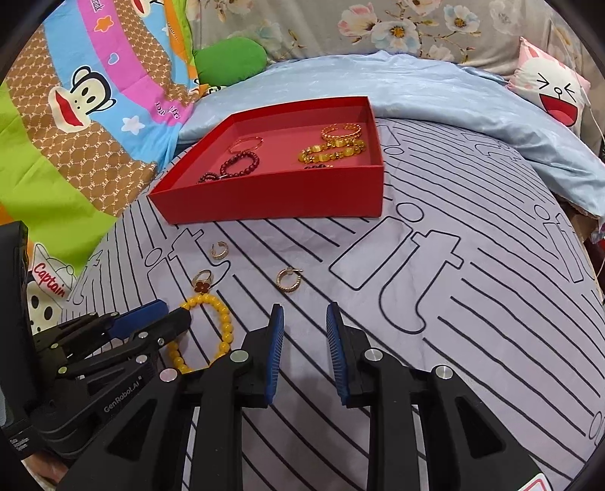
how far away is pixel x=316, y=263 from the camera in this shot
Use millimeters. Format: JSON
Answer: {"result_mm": 175}
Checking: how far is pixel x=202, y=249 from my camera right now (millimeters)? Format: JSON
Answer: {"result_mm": 211}
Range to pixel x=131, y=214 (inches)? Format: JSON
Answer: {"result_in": 12}
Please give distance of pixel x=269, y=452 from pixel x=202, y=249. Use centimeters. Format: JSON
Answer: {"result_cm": 18}
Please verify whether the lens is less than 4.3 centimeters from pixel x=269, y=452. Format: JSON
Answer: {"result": false}
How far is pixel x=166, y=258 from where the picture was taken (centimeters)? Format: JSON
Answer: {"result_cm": 21}
